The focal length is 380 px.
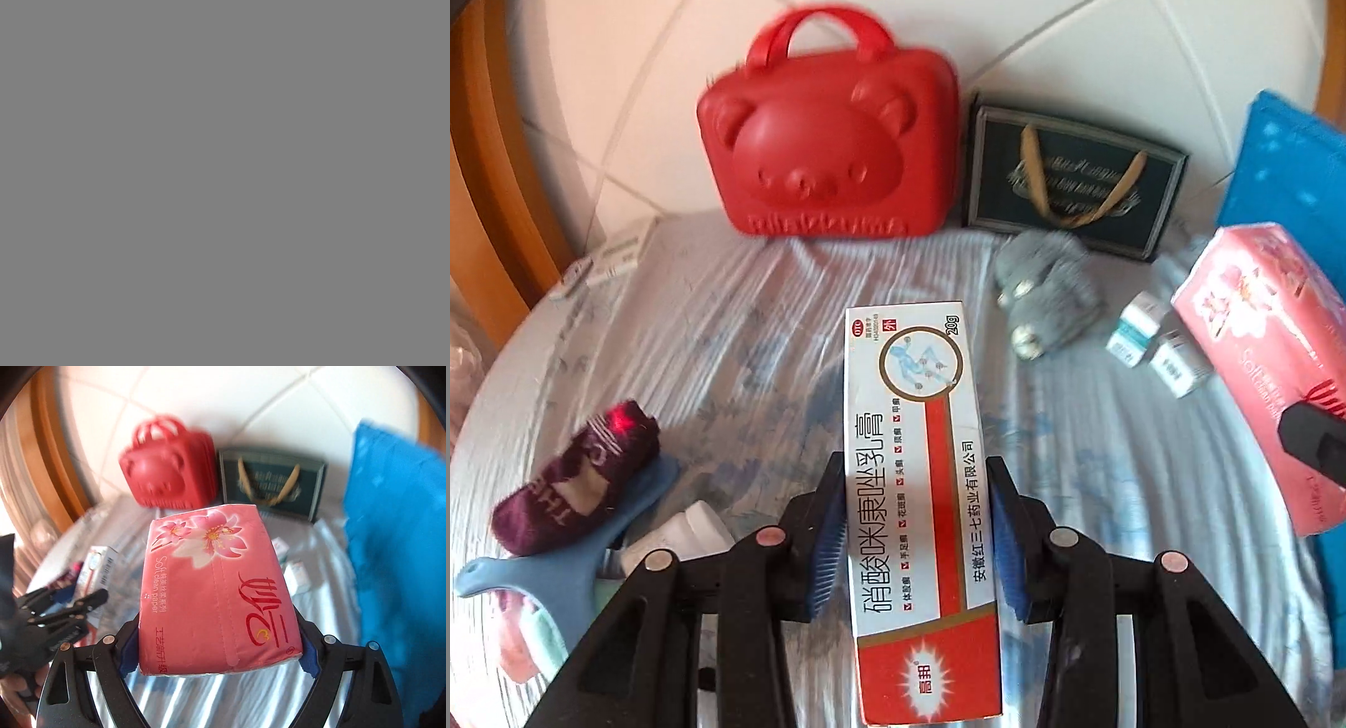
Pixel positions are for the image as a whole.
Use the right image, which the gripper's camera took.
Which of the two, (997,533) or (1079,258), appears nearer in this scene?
(997,533)

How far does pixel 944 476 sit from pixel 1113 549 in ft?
0.689

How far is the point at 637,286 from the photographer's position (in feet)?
1.385

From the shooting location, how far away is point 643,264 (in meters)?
0.452

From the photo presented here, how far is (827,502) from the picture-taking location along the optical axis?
8.6 centimetres

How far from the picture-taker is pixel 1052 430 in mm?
282

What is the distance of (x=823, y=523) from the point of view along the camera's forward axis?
0.259 feet

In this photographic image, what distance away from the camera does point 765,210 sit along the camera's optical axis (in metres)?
0.408

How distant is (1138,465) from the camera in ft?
0.839

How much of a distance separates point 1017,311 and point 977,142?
208 millimetres

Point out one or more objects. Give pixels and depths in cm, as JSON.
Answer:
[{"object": "grey plush toy", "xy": [1045, 294], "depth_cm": 31.1}, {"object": "dark gift bag", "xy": [1076, 182], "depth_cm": 37.7}, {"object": "long red-and-white ointment box", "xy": [918, 481], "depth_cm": 9.5}, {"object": "white bottle", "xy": [678, 538], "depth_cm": 19.2}, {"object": "red bear-faced case", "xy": [821, 139], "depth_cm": 32.2}, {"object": "bed", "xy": [765, 344], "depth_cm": 35.0}]

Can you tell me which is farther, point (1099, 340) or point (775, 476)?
point (1099, 340)

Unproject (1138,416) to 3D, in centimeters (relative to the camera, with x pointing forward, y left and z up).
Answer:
(28.4, -20.9, -4.6)

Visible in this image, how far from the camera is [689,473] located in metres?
0.263

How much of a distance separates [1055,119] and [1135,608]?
0.437 metres

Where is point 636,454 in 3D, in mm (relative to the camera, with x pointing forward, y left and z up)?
(210, 177, -60)

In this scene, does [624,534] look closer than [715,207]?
Yes
